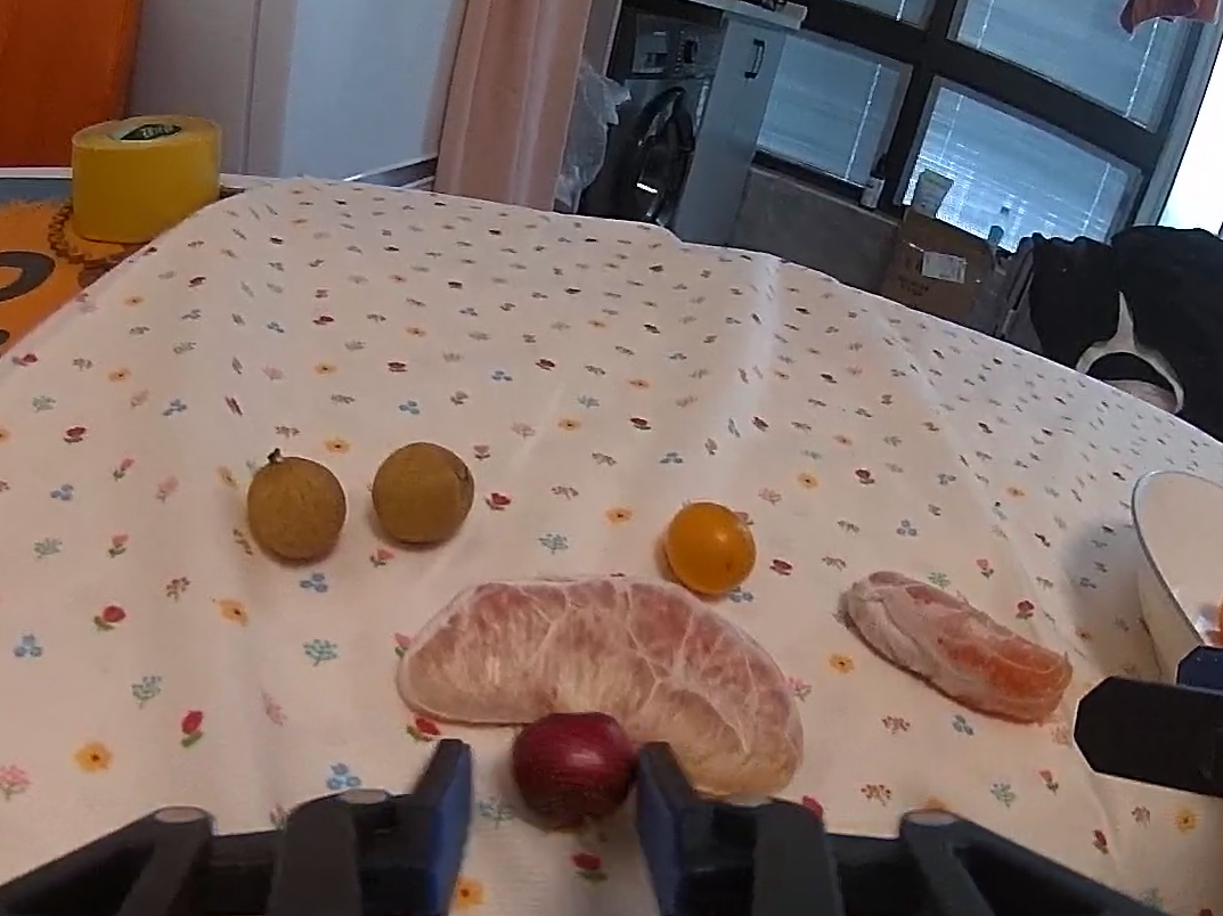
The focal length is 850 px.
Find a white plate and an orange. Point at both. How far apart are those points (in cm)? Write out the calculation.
White plate: pixel (1203, 533), depth ≈ 28.7 cm
Orange: pixel (709, 548), depth ≈ 22.2 cm
Offset in the image plane ≈ 23.7 cm
Depth offset = 28.7 - 22.2 = 6.5 cm
Straight-line distance = sqrt(offset in the image plane^2 + depth offset^2) = sqrt(23.7^2 + 6.5^2) = 24.6 cm
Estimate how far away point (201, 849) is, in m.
0.087
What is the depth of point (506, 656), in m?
0.181
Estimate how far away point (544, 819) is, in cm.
16.3
